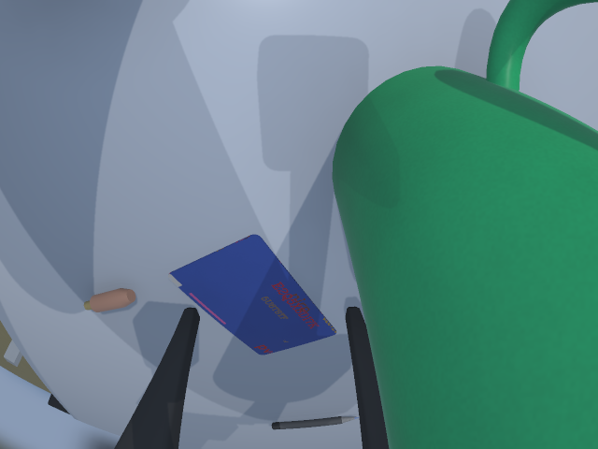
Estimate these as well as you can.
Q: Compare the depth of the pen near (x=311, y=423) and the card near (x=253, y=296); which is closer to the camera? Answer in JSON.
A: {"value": "card"}
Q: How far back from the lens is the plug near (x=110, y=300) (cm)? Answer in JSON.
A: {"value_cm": 13.2}
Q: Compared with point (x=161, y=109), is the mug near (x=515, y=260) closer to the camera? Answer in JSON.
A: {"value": true}
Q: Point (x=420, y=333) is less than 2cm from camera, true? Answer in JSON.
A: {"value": false}
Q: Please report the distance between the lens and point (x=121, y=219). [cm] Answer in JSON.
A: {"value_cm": 11.3}
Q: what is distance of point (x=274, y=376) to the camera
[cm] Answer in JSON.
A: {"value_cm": 20.0}
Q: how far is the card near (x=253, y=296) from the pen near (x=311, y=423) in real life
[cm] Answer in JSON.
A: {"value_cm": 21.9}
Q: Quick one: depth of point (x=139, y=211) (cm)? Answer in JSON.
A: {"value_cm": 11.1}
